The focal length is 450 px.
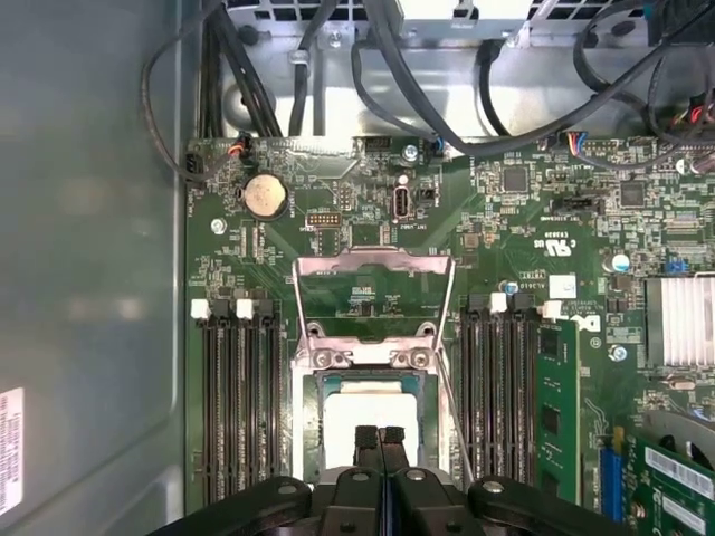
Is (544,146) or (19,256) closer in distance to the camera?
(19,256)

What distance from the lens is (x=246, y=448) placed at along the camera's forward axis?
212 mm

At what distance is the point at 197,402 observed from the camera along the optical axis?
214 mm

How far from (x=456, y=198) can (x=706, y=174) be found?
4.93 inches

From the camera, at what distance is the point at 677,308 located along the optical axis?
0.21 meters

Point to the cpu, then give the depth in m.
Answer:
(358,408), 0.206 m

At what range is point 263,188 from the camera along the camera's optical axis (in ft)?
0.70

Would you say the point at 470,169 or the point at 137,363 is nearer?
the point at 137,363

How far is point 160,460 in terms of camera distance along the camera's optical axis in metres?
0.19

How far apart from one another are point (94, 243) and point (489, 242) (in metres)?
0.17

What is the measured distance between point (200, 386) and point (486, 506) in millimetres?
155

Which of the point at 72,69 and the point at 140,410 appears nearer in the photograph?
the point at 72,69

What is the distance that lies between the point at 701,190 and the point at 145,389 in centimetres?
27.5

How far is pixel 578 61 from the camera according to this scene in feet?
0.68

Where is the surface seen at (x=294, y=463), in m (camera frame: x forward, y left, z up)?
(0.212, 0.029, -0.092)

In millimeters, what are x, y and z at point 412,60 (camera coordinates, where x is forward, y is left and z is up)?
(234, -31, 113)

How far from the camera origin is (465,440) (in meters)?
0.21

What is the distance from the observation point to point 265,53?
0.778ft
